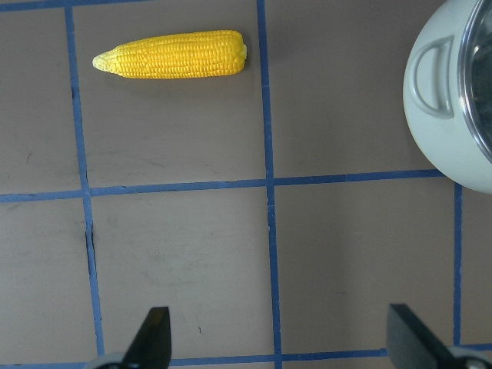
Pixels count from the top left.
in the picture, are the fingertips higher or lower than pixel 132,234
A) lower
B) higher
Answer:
A
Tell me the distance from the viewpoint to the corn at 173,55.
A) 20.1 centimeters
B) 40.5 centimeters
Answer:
B
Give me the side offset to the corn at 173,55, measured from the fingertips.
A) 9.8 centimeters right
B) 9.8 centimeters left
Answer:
B
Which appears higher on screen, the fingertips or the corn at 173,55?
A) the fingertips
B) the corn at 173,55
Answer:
B
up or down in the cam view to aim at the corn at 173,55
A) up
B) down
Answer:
A
